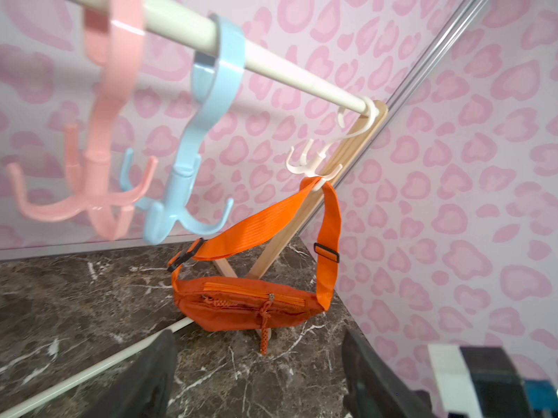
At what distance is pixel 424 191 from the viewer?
0.66 m

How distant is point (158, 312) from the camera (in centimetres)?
43.5

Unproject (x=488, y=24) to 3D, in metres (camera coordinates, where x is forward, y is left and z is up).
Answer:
(0.566, -0.461, 0.384)

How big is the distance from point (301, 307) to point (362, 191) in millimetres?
439

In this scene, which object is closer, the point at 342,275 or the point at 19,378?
the point at 19,378

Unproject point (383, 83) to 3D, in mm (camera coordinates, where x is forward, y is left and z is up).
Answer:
(631, -265, 303)

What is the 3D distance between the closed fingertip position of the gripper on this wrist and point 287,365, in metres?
0.49

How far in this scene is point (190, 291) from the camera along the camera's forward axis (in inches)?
15.62

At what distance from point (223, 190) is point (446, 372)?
50.9 cm

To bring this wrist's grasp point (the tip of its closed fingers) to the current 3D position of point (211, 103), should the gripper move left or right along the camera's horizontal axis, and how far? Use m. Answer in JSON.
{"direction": "left", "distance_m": 0.027}

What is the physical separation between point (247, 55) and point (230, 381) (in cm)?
48.6

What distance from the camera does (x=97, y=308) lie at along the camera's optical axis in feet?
1.26

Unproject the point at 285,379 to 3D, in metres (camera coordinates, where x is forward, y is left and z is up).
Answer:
(0.486, -0.011, -0.329)

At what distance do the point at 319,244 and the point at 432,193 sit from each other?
1.390 feet

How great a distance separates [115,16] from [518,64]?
0.75 m

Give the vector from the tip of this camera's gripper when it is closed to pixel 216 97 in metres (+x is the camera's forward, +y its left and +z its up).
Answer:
(0.024, 0.024, 0.105)

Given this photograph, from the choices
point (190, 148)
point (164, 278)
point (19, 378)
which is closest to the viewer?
point (190, 148)

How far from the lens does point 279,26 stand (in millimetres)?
394

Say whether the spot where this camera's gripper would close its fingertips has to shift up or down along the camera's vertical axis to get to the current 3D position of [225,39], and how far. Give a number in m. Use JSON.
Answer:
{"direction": "up", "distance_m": 0.125}

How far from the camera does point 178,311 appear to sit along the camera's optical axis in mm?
457

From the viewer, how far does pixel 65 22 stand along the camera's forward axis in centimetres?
25.0

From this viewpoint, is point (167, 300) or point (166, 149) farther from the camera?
point (167, 300)

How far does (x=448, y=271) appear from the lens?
2.063ft

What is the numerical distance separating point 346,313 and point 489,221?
1.346 ft

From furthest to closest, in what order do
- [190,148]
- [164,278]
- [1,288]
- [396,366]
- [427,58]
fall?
[396,366]
[427,58]
[164,278]
[1,288]
[190,148]

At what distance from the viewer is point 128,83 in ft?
0.30

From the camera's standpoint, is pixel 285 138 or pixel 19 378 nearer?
pixel 19 378
